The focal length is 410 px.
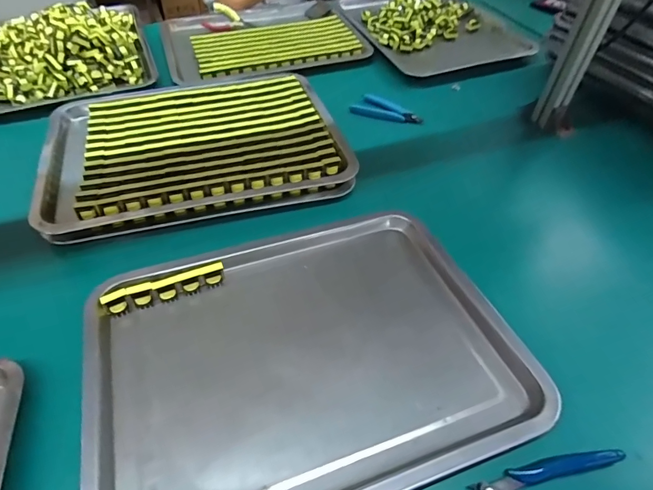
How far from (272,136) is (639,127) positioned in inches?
21.93

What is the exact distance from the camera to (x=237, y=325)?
412 mm

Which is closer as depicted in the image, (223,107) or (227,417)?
(227,417)

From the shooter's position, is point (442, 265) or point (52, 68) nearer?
point (442, 265)

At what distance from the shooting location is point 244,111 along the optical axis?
601mm

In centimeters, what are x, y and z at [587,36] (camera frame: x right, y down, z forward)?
(35.4, -28.4, 57.9)

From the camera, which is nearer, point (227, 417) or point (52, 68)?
point (227, 417)

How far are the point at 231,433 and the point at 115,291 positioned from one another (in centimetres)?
18.2

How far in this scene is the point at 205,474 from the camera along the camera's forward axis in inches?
12.56

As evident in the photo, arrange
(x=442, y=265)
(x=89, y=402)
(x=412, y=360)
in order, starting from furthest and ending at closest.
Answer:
(x=442, y=265) → (x=412, y=360) → (x=89, y=402)

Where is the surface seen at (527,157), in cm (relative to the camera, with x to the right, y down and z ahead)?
(34.9, -15.2, 73.4)

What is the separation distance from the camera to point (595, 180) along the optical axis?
73.8 centimetres

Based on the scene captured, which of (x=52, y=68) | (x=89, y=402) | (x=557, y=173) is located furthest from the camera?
(x=557, y=173)

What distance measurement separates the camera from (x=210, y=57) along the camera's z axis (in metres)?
0.77

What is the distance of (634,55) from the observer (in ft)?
2.06

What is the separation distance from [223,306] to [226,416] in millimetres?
116

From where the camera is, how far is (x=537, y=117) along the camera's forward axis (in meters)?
0.68

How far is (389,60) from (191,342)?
0.65m

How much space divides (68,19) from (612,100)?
954mm

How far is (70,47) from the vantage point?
27.52 inches

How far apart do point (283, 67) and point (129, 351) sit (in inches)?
23.52

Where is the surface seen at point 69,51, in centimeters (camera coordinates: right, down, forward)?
(-45.1, -33.8, 69.7)

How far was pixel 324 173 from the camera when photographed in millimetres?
524
